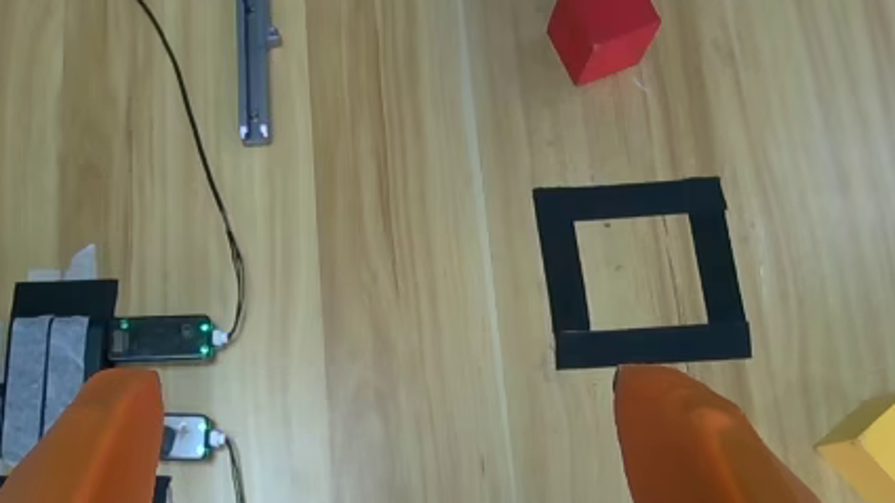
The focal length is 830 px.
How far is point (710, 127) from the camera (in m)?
0.458
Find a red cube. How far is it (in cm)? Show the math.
Pixel: (603, 22)
Opposite edges: (555, 48), (649, 1)
Size in pixels = √((649 − 555)² + (48 − 1)²) = 105 px
Physical size ≈ 5.4 cm
Distance = focal length × physical size ÷ size in pixels = 830 × 5.4 ÷ 105 = 42.7 cm
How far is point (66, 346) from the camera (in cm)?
41.6
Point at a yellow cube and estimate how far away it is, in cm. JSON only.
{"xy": [893, 447], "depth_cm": 37.6}
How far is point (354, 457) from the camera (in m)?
0.419
